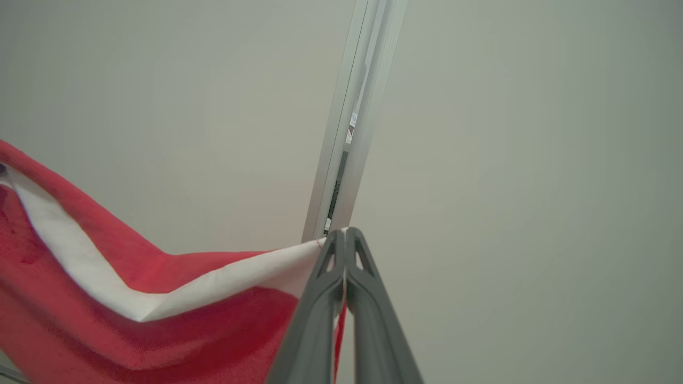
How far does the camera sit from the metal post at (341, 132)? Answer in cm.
Around 44.0 centimetres.

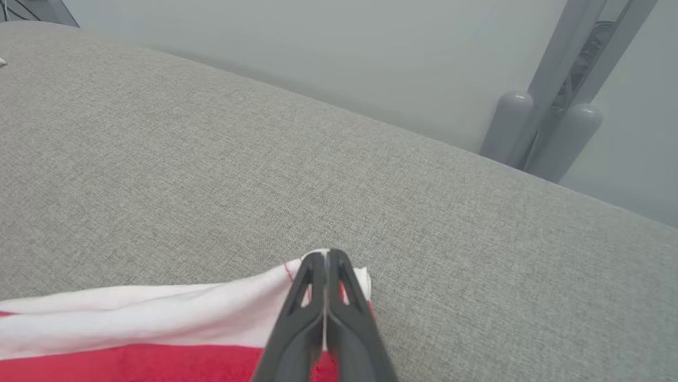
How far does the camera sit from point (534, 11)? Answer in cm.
Around 36.4 centimetres.

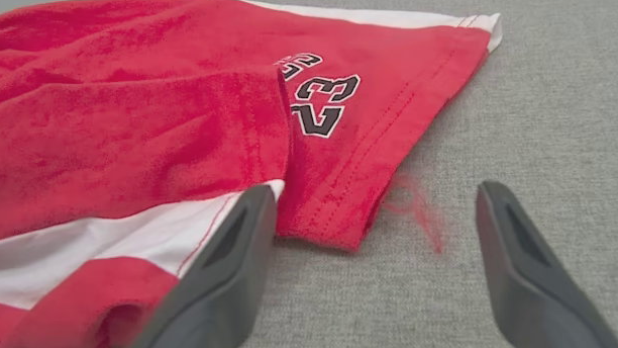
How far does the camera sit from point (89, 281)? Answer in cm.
Around 15.8 centimetres.

